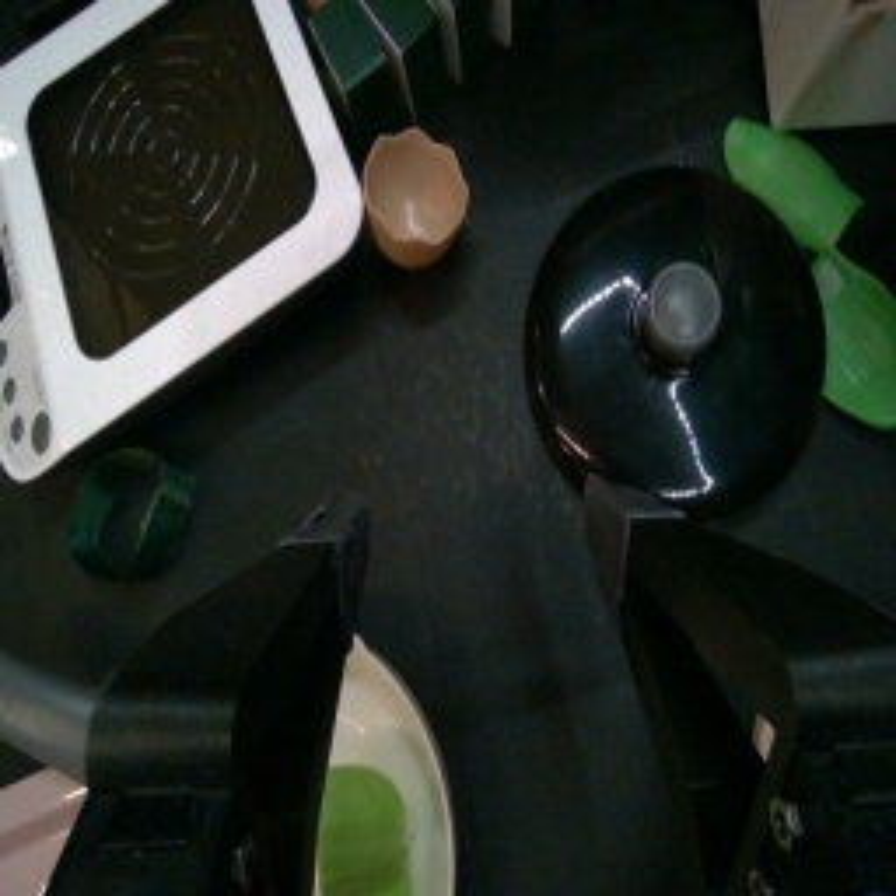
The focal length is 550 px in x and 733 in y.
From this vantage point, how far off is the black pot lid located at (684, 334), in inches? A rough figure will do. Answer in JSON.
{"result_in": 8}
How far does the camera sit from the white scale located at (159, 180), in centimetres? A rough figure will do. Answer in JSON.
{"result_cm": 25}
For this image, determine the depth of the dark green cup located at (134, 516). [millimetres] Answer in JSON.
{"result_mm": 247}
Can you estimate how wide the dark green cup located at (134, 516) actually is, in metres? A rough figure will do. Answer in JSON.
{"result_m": 0.05}
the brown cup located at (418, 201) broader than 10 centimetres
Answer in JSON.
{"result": false}
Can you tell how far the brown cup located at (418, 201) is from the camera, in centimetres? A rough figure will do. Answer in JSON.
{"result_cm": 24}
